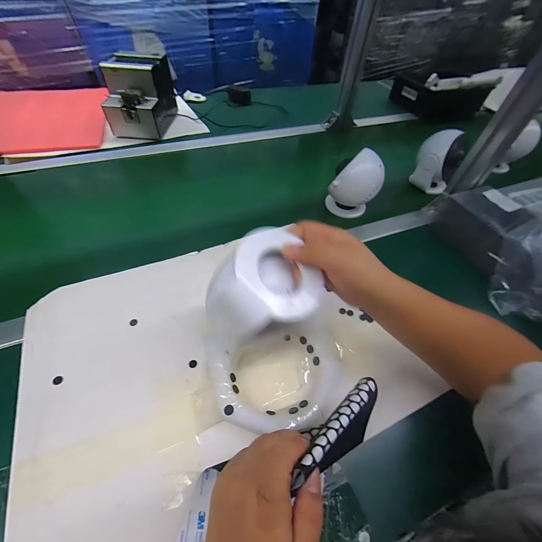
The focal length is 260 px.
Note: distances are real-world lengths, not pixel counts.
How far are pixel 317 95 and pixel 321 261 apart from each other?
80.2 centimetres

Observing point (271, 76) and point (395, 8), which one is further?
point (395, 8)

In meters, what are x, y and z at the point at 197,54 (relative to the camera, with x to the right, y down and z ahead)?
(-0.263, -0.775, 0.937)

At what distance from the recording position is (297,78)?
43.79 inches

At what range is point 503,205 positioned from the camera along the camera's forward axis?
0.504 meters

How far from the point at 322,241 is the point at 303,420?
189 mm

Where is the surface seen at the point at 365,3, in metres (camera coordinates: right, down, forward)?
(0.224, -0.633, 0.622)

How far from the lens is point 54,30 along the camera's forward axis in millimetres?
760

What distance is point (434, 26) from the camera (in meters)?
1.224

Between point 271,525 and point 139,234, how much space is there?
1.279 meters

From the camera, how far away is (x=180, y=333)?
0.364m

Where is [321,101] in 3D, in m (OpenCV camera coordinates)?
(0.158, -0.529, 0.820)

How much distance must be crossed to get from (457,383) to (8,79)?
1327 mm

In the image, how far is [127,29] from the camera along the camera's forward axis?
0.822 m

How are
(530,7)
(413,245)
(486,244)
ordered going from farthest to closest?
(530,7), (413,245), (486,244)

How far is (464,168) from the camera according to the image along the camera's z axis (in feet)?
1.706

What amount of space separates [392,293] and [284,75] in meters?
1.196

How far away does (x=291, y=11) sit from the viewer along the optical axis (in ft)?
3.103

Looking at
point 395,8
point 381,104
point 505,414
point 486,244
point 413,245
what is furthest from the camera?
point 395,8

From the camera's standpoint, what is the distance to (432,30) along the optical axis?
4.052ft

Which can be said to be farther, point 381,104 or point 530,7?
point 530,7

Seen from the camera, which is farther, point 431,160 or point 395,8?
point 395,8

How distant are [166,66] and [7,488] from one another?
0.875m
